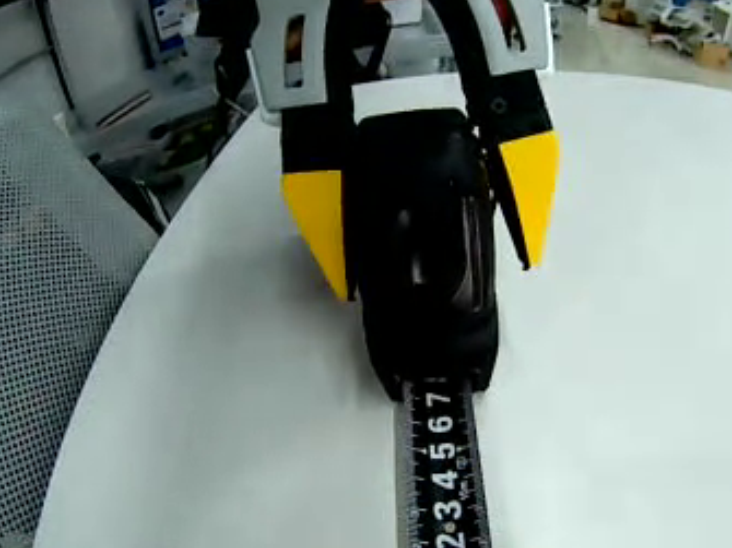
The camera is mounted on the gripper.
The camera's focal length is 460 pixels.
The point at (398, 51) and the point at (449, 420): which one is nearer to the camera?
the point at (449, 420)

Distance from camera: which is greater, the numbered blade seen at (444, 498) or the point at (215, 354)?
the point at (215, 354)

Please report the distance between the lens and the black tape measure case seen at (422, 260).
139 millimeters

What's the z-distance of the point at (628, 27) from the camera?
3571 millimeters

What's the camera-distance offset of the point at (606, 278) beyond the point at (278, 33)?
55 millimeters

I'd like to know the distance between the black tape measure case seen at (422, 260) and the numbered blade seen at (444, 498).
71 millimeters

